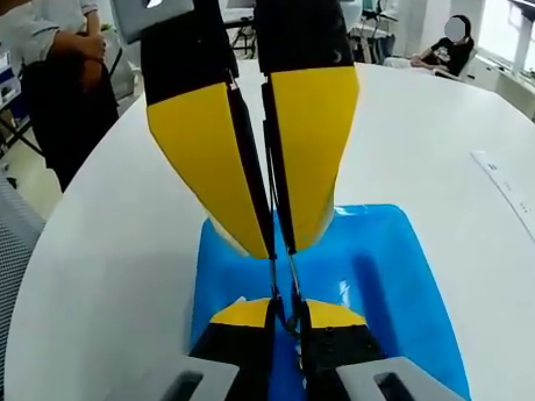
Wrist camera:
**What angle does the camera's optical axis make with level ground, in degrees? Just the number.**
46

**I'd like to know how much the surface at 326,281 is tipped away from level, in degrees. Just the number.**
1

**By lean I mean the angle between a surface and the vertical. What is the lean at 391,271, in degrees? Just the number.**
7

